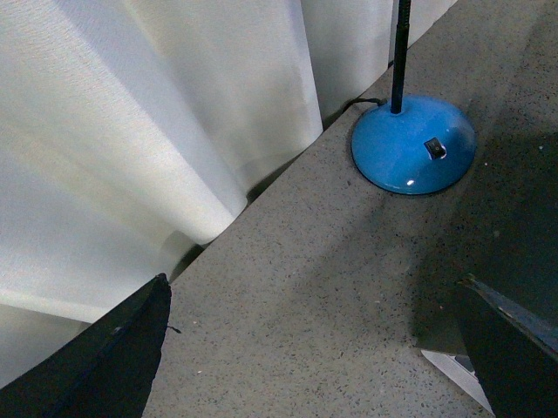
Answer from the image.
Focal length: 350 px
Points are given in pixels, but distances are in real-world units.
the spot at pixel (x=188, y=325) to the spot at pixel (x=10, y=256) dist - 18.5 cm.
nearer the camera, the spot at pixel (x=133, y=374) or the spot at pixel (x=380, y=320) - The spot at pixel (x=133, y=374).
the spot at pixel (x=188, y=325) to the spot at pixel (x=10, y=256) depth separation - 13.2 cm.
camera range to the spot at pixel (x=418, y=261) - 35.2 cm.
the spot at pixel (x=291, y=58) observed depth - 32.9 cm.
